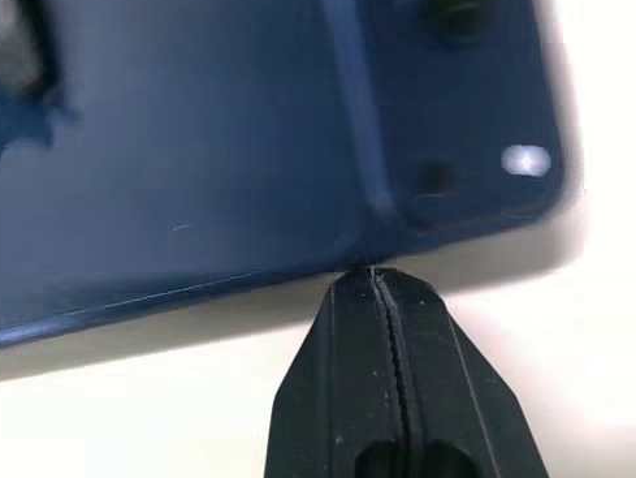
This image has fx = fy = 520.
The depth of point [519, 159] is 0.086 m.
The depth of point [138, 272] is 0.094 m.
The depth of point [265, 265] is 0.089 m.
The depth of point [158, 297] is 0.095 m.
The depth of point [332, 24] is 0.088 m.
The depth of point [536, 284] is 0.103 m.
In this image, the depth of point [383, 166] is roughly 0.088 m.
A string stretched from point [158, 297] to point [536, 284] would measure 0.075 m.
